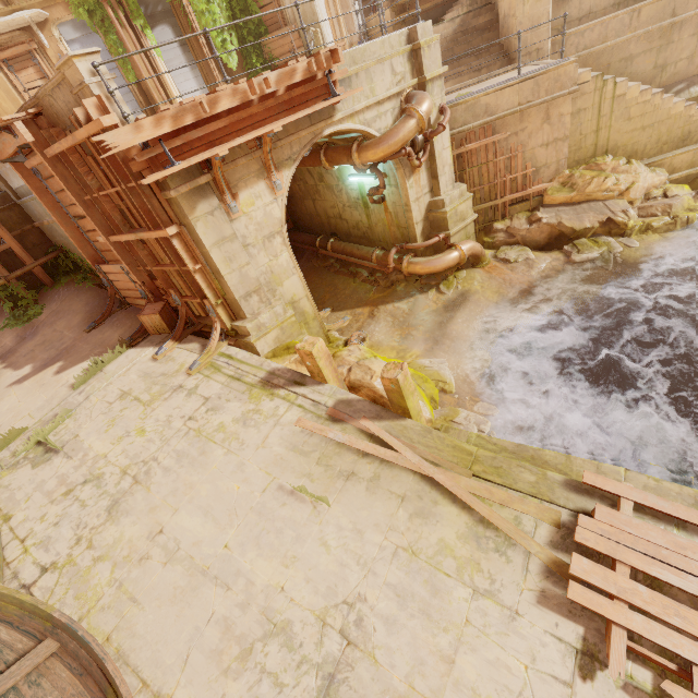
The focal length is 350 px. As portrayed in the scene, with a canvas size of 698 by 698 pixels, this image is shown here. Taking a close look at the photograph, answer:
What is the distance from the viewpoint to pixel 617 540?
4.30 m

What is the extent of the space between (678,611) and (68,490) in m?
8.94

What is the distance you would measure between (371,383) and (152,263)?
5.93 m

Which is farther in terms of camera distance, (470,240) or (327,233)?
(327,233)

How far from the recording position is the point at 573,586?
405cm

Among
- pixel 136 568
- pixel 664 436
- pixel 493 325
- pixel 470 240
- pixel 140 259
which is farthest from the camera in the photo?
pixel 470 240

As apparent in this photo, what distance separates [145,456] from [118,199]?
5.38 meters

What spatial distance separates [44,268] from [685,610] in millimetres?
16619

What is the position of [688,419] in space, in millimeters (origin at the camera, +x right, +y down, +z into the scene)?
(6742, 1396, 6926)

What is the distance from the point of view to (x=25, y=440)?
23.0 ft

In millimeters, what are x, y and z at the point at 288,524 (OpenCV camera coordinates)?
(-907, 2623, 5230)

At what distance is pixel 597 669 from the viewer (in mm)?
3713

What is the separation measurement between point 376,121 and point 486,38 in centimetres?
707

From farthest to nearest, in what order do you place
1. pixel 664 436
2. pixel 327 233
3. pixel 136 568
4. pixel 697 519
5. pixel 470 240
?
pixel 327 233 > pixel 470 240 > pixel 664 436 > pixel 136 568 > pixel 697 519

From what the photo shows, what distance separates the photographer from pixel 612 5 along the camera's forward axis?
10969 millimetres

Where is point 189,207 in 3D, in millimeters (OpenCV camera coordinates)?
(-3071, -2714, 6707)

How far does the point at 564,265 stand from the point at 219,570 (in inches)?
463

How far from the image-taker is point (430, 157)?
9.97 metres

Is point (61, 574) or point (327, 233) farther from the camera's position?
point (327, 233)

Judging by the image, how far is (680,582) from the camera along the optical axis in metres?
3.93

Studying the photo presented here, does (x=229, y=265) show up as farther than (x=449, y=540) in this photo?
Yes

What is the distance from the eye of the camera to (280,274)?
28.0 ft

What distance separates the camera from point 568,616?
159 inches
